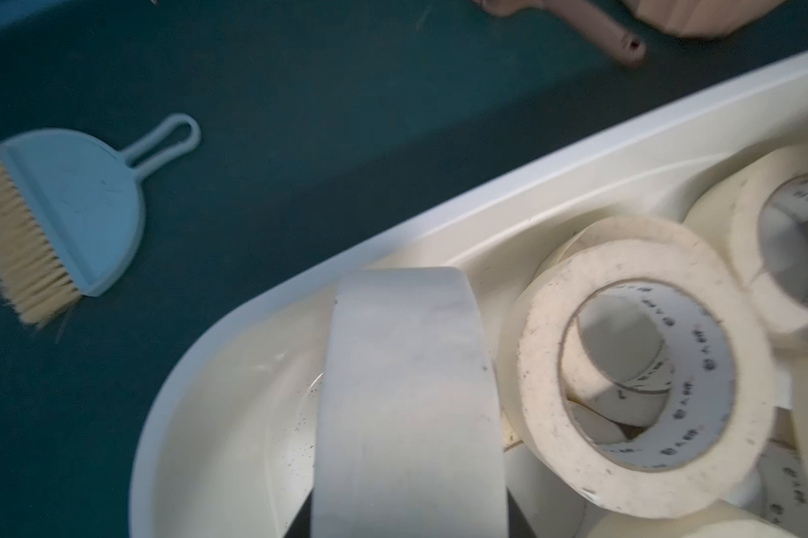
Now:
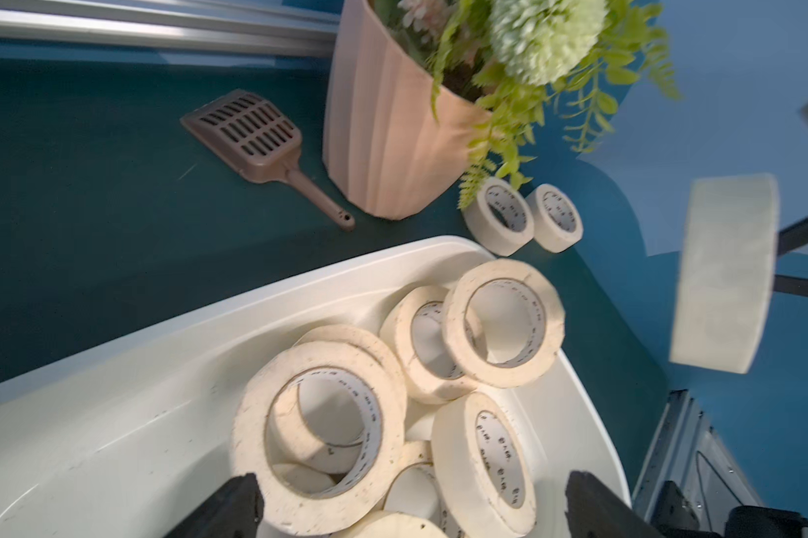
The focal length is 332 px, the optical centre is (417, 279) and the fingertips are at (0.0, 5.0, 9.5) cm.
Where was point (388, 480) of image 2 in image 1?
[743, 468]
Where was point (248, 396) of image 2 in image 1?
[535, 312]
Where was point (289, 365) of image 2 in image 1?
[589, 273]
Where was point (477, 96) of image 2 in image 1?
out of view
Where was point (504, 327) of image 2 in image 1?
out of view
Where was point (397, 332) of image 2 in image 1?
[732, 228]
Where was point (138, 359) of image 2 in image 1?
[393, 264]
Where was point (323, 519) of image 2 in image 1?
[639, 498]
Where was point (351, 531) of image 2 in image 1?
[680, 525]
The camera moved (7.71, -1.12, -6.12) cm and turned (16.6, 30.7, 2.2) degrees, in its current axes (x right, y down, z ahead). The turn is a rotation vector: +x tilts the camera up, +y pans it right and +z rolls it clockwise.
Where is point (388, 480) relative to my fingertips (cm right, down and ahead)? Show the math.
Match in image 1: (743, 468)
Lens distortion: small
Without the rotation = (743, 468) rotated by (-16.6, -30.7, -2.2) degrees = (533, 525)
Disparity in x = 533 - 388 = 145 px
Pixels from centre = 533 - 417 = 116 px
Depth = (focal length * move right - pixels from centre * move ahead) / disparity = (332 * 7.71 - 116 * (-6.12)) / 145 = (2559.72 - (-709.92)) / 145 = 3269.64 / 145 = 22.5 cm
Right of the camera: about -1.9 cm
Down from the camera: about 12.7 cm
Offset = (right, down, depth) - fingertips = (-1.9, 12.7, 22.5) - (0.0, 5.0, 9.5) = (-1.9, 7.7, 13.0) cm
Would closing now pinch that exact spot? no
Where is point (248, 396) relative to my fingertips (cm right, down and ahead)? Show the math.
Match in image 1: (535, 312)
Lens distortion: small
Without the rotation = (535, 312) rotated by (-16.6, -30.7, -2.2) degrees = (355, 412)
Disparity in x = 355 - 248 = 107 px
Pixels from centre = 355 - 417 = -62 px
Depth = (focal length * move right - pixels from centre * move ahead) / disparity = (332 * 7.71 - (-62) * (-6.12)) / 107 = (2559.72 - 379.44) / 107 = 2180.28 / 107 = 20.4 cm
Right of the camera: about -10.4 cm
Down from the camera: about 6.7 cm
Offset = (right, down, depth) - fingertips = (-10.4, 6.7, 20.4) - (0.0, 5.0, 9.5) = (-10.4, 1.7, 10.9) cm
Would closing now pinch that exact spot? no
